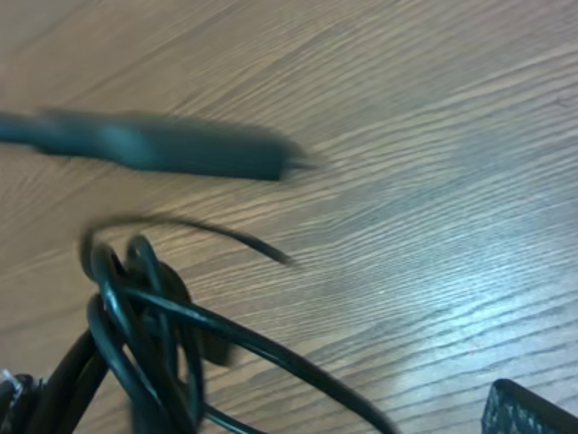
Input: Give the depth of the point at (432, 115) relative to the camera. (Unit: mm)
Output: 379 millimetres.
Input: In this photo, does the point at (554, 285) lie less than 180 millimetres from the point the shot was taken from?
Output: No.
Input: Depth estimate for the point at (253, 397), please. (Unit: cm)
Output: 36.4 centimetres.
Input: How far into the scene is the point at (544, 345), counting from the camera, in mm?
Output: 295 millimetres.
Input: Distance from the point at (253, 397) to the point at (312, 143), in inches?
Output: 8.6 inches.
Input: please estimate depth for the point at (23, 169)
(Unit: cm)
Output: 60.1 centimetres.
